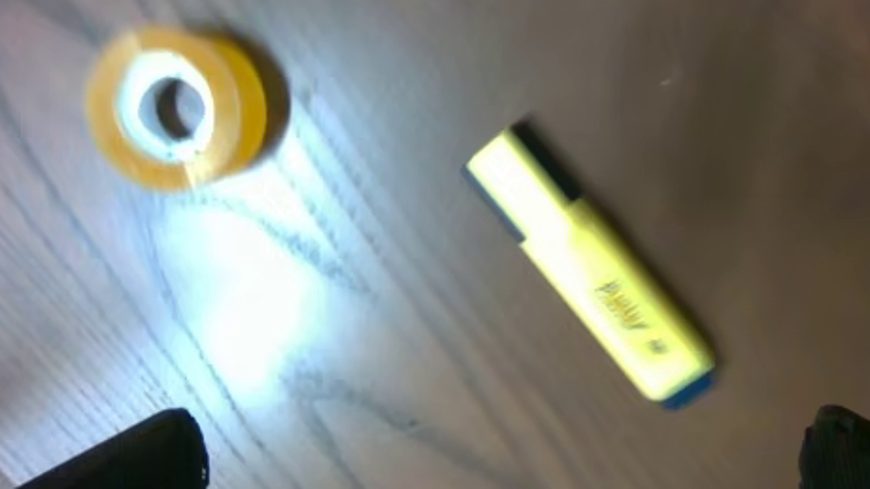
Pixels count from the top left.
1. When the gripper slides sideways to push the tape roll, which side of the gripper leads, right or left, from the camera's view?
Left.
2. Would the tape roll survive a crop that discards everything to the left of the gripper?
No.
